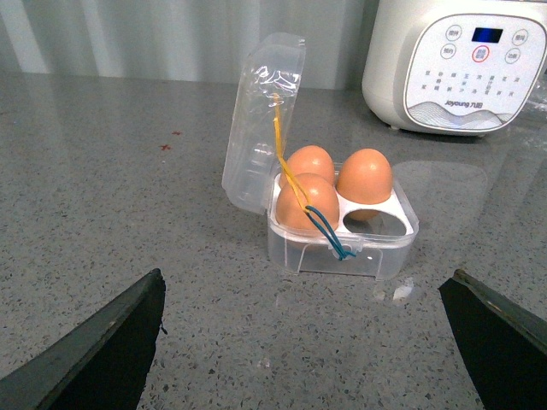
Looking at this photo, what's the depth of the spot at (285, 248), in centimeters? ~22.1 cm.
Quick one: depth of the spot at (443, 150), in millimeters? ~439 mm.
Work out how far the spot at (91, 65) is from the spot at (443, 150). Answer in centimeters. ~67.1 cm.
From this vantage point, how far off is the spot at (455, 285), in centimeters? ~9.6 cm.
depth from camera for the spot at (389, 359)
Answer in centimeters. ~18.0 cm.
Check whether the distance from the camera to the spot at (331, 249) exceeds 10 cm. Yes.
